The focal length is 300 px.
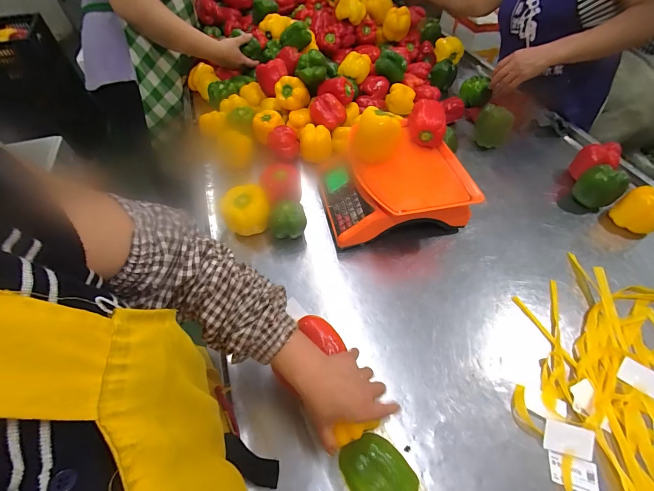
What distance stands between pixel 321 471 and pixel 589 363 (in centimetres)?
46.7

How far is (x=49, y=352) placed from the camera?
15.0 centimetres

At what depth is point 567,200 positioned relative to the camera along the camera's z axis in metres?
0.770

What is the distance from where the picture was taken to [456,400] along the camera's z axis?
484 millimetres

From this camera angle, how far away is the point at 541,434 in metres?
0.450

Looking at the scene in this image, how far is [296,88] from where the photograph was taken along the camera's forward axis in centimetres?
83.8

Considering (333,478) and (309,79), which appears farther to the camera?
(309,79)

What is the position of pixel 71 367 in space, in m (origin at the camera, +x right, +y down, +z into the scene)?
(-0.131, 0.063, 0.156)

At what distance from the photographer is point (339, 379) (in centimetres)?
36.4

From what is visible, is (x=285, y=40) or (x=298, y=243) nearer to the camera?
(x=298, y=243)

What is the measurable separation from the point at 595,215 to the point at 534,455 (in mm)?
602

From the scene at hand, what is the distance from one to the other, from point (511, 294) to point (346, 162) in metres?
0.437

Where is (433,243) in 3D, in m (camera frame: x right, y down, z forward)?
(0.236, -0.004, 0.673)

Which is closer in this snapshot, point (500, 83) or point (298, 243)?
point (298, 243)

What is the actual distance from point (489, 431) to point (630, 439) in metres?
0.203

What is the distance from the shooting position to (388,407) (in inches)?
16.22

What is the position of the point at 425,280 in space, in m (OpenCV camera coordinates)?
(0.198, 0.070, 0.613)

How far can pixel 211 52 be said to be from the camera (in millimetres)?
919

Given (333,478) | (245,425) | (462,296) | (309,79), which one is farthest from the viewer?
(309,79)

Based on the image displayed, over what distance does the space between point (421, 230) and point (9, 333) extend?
0.669m

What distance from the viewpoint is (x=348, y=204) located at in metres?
0.656

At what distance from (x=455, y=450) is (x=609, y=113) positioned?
6.331 feet

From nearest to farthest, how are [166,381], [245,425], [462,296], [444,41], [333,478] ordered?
[166,381] < [333,478] < [245,425] < [462,296] < [444,41]
